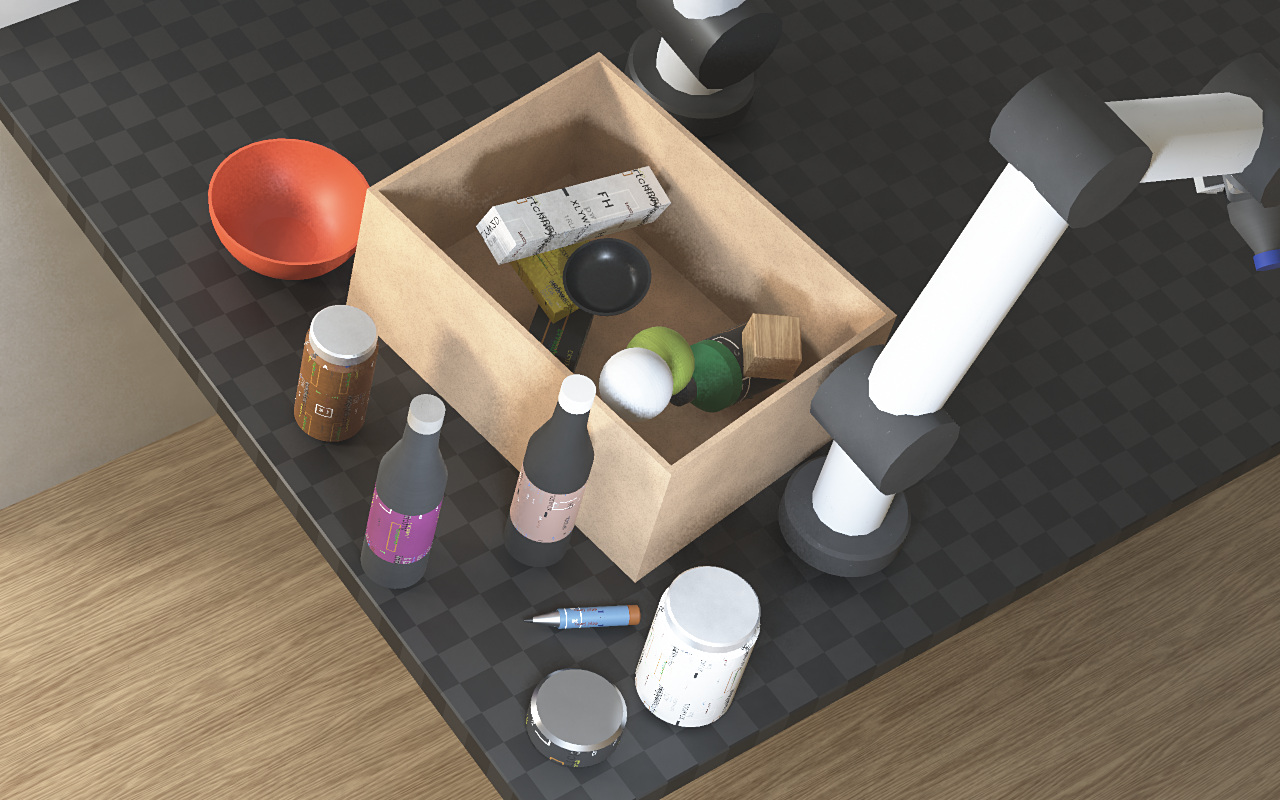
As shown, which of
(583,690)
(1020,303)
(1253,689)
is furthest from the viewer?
(1253,689)

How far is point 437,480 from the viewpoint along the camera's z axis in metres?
2.644

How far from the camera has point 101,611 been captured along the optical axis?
12.091 ft

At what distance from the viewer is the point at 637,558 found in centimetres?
278.0

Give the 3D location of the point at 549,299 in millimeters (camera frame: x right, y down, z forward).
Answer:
(-85, -94, 2886)

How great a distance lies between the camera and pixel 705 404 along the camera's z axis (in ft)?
9.407

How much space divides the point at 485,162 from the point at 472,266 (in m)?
0.115

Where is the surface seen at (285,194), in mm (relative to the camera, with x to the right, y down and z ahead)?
(-344, -200, 2985)

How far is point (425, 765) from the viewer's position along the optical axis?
364.1 cm

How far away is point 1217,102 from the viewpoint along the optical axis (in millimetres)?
2619

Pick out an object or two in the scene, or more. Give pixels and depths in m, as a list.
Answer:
- bottle (407, 500): 2.643 m

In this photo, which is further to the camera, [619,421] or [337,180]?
[337,180]

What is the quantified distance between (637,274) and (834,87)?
45.4 centimetres

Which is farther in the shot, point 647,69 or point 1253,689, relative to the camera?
point 1253,689

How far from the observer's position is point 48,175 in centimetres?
298.1

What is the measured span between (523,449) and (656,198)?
0.952 ft

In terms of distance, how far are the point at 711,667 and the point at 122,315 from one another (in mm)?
1208

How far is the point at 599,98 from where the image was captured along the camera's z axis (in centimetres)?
298.7
